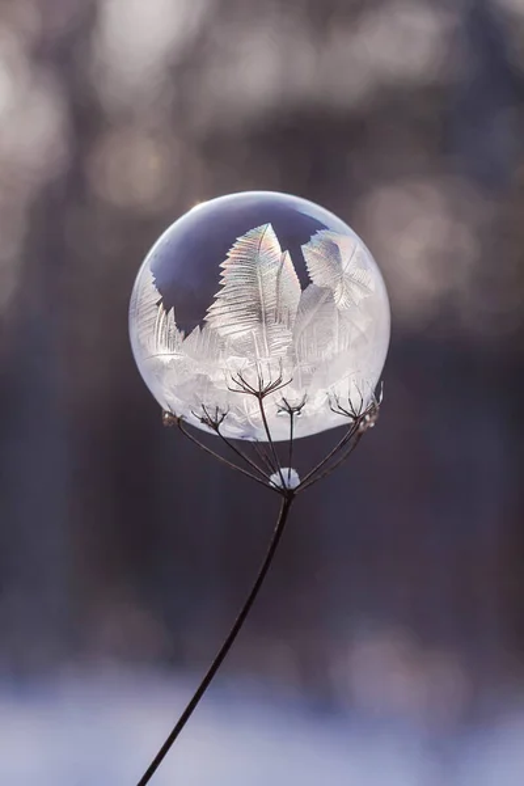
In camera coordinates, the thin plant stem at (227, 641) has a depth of 0.238 metres.
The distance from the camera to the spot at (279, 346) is 0.227 metres.
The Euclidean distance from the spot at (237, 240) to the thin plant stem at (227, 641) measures 0.077 metres.
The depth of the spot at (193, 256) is 0.233 metres.
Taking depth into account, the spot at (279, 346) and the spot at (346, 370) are 0.014 metres apart.
